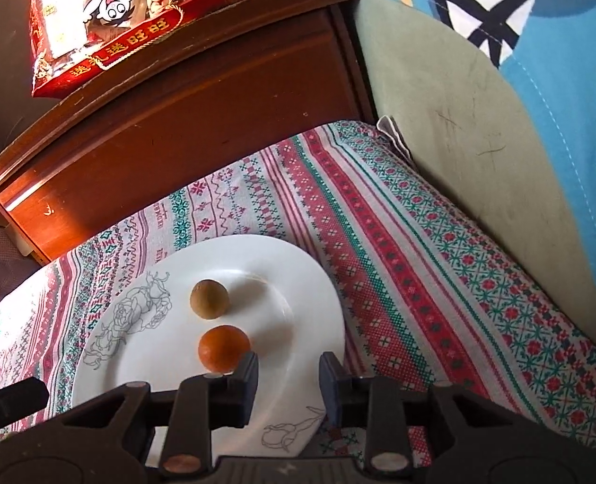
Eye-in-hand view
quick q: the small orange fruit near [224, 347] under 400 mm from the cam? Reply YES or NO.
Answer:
YES
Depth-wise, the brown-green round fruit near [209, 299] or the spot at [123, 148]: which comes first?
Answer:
brown-green round fruit near [209, 299]
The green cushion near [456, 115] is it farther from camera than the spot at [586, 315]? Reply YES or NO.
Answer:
YES
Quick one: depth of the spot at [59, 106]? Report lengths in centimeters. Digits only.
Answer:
26.3
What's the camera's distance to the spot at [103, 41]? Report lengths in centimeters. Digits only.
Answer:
40.0
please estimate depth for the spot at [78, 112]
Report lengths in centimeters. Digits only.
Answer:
27.5
